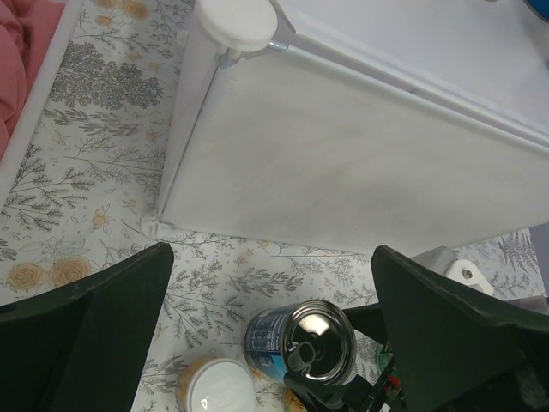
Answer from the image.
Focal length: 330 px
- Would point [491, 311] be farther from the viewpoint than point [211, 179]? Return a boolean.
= False
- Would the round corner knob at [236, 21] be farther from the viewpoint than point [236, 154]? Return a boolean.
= False
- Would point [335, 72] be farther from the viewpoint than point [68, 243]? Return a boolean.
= False
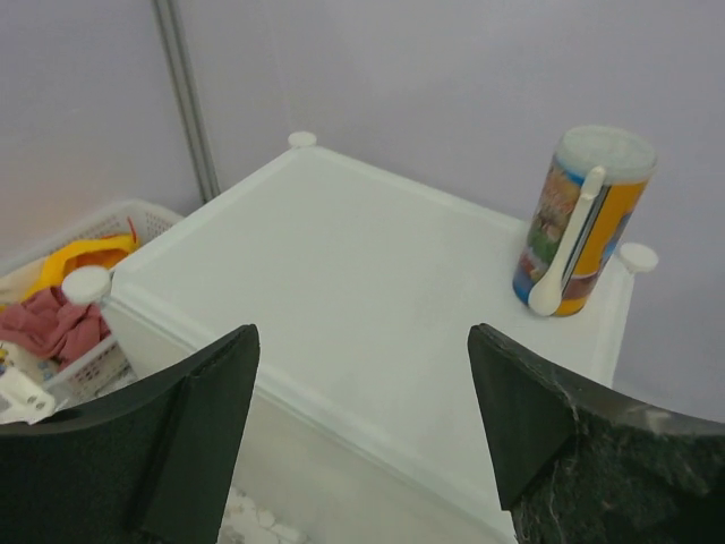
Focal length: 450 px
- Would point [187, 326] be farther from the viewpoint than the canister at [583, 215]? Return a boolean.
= True
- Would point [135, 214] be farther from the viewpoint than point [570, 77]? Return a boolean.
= True
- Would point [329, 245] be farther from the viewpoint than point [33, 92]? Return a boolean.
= False
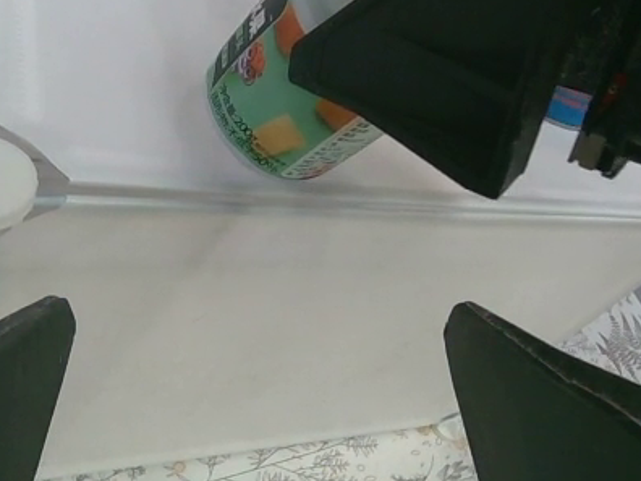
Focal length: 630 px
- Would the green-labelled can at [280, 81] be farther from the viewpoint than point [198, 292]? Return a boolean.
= False
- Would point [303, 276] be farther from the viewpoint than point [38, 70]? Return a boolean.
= True
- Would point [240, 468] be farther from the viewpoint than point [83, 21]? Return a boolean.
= True
